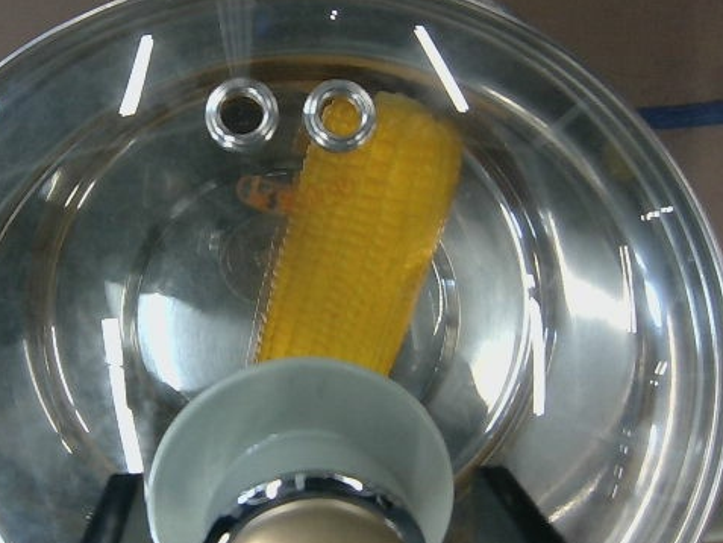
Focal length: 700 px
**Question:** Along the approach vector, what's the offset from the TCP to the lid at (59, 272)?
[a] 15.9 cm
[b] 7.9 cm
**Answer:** b

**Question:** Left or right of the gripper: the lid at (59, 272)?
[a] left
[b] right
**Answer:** a

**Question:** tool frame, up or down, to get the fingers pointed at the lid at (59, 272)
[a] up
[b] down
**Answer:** a

